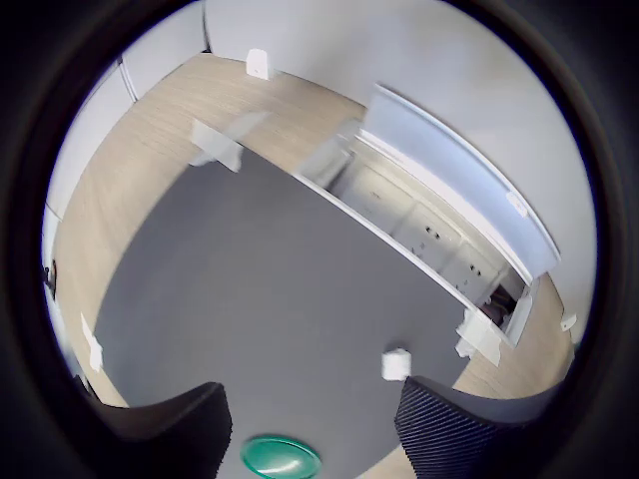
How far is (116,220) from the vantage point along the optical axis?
26.6 centimetres

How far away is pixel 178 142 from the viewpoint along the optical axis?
29.7 centimetres

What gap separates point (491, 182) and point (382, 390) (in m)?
0.234

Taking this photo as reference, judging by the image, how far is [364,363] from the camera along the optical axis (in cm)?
23.3

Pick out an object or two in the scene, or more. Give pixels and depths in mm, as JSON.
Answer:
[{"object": "terminal", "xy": [395, 365], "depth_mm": 223}, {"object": "lid", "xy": [281, 457], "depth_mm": 197}]

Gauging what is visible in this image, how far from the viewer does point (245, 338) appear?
236mm

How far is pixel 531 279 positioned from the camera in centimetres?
25.9

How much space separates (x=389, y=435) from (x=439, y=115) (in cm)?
33.1

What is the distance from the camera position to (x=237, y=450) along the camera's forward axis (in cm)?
19.6

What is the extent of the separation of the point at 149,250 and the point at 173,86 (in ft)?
1.085

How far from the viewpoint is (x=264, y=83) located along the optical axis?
32.8 cm

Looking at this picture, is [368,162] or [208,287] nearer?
[208,287]

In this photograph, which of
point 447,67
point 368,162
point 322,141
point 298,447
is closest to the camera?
point 447,67

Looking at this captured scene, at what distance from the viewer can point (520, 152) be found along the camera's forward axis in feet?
0.570

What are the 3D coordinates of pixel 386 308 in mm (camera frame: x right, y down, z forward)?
(58, 56, 248)

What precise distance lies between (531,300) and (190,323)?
1.353 feet

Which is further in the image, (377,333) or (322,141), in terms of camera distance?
(322,141)

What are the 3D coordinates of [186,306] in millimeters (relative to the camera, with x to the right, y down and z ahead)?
(-134, 59, 242)
